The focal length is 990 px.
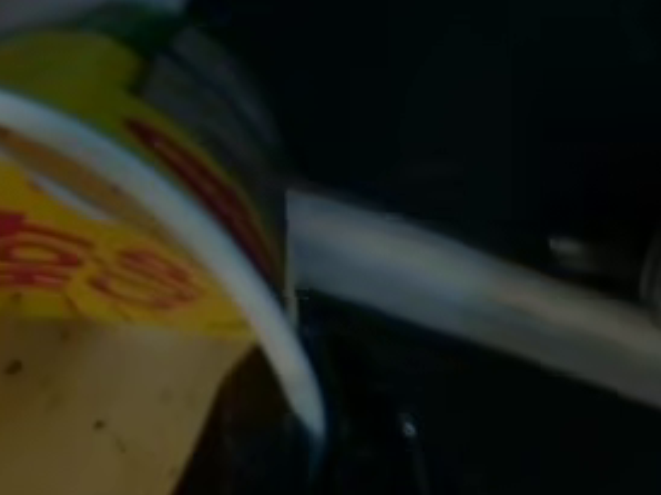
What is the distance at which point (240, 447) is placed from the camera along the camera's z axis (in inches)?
2.98

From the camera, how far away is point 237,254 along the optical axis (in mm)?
72

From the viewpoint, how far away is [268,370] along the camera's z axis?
0.271 feet

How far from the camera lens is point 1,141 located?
73mm

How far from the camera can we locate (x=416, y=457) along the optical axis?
0.08 m
